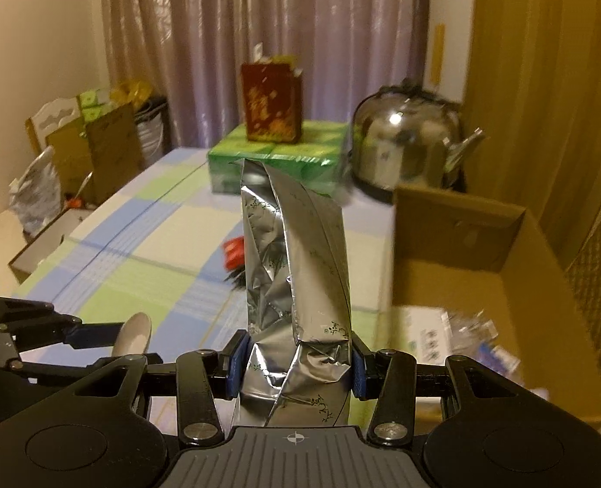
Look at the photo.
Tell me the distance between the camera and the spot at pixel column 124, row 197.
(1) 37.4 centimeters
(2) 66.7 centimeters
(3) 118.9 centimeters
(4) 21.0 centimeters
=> 2
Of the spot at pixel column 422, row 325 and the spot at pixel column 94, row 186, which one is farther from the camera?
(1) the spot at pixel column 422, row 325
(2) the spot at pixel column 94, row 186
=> 2
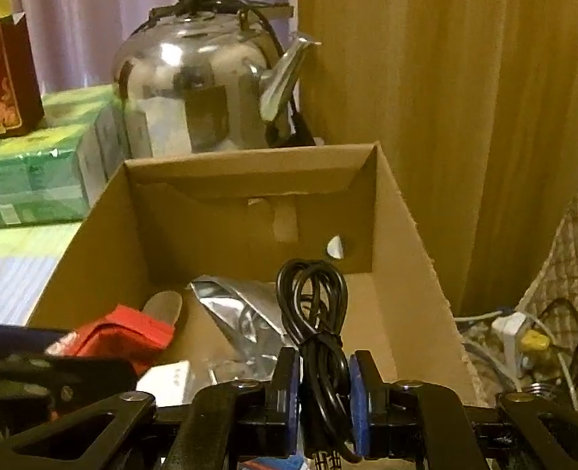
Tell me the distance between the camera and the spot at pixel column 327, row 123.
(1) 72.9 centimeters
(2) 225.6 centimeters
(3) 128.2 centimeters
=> 1
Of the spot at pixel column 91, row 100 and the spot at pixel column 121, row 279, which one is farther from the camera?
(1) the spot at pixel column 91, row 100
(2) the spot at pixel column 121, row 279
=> 1
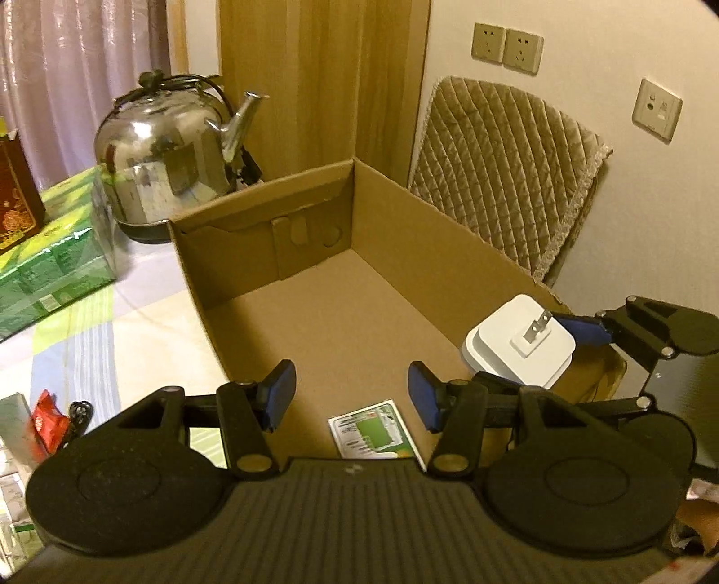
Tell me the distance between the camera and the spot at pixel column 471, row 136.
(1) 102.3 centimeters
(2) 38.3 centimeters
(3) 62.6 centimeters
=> 3
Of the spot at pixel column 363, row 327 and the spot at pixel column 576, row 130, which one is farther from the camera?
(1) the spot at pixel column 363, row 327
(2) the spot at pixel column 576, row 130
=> 2
